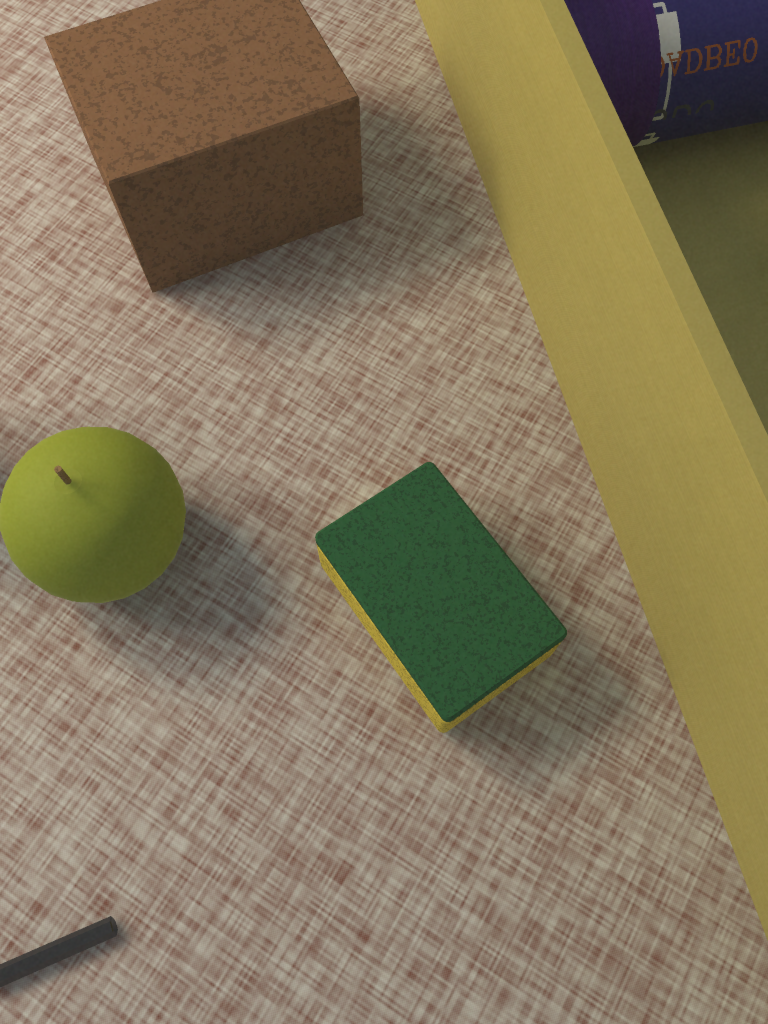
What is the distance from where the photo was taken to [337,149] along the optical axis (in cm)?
38.2

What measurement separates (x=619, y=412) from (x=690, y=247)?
0.138 m

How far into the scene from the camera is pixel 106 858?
31.7 cm

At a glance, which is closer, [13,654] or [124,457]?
[124,457]

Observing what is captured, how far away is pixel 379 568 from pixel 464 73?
0.858ft

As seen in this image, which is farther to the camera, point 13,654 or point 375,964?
point 13,654

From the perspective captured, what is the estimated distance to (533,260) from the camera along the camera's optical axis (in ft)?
1.272

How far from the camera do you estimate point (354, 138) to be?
38.1 centimetres

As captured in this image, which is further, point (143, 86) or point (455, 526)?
point (143, 86)

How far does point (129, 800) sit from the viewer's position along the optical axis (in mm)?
324

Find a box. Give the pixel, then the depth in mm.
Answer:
(214, 128), 355 mm

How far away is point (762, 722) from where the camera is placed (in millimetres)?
272

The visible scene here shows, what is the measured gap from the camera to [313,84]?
364mm

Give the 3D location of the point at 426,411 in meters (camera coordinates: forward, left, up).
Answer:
(0.387, -0.019, 0.045)

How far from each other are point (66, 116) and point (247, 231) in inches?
5.46

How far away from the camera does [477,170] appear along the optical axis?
17.31 inches

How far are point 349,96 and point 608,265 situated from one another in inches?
5.44

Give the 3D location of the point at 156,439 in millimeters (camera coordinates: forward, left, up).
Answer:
(382, 100, 32)
